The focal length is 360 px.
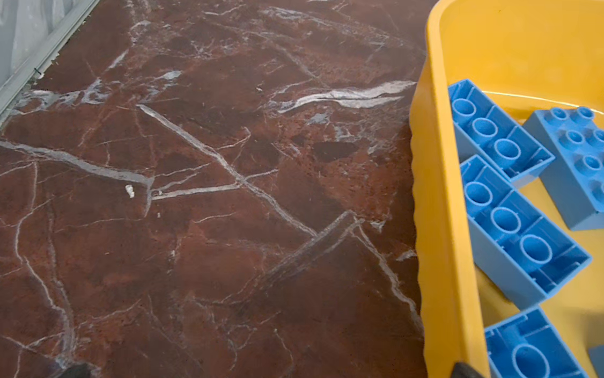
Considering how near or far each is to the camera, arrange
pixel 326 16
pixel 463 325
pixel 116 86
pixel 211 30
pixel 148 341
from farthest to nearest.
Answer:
pixel 326 16 > pixel 211 30 > pixel 116 86 > pixel 148 341 > pixel 463 325

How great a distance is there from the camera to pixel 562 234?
0.576ft

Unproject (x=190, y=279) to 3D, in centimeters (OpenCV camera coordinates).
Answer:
(-5.6, 4.1, 17.4)

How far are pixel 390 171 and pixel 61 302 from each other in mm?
185

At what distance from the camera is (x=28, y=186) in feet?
0.627

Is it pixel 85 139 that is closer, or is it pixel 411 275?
pixel 411 275

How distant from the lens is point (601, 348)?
0.168 meters

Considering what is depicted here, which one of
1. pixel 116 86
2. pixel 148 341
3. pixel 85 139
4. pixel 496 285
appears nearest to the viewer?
pixel 148 341

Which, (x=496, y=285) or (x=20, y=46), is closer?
(x=496, y=285)

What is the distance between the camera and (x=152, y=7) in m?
0.284

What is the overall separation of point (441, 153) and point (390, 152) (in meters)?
0.083

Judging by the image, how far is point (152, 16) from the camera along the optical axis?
0.278 metres

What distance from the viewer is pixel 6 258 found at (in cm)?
17.0

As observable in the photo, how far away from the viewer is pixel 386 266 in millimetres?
188

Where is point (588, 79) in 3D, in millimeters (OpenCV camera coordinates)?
(175, -64, 240)

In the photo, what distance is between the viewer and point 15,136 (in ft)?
0.679

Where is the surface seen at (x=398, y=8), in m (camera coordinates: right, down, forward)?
(0.078, -0.140, 0.307)

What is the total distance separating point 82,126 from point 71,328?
118 millimetres

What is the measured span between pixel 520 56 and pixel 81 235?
0.897 ft

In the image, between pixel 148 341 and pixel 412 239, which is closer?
pixel 148 341

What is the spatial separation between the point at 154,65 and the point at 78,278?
14.8 centimetres

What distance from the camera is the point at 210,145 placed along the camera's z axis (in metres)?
0.217

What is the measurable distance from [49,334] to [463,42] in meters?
0.264
